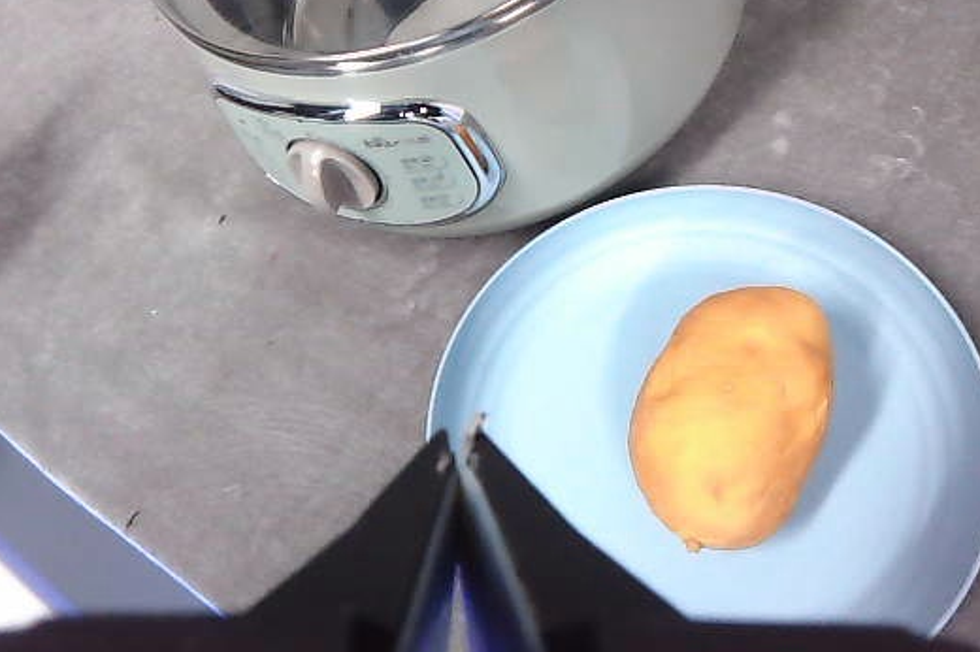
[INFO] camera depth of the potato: 27.2 cm
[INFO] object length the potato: 9.2 cm
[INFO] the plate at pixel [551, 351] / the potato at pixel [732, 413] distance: 10.1 cm
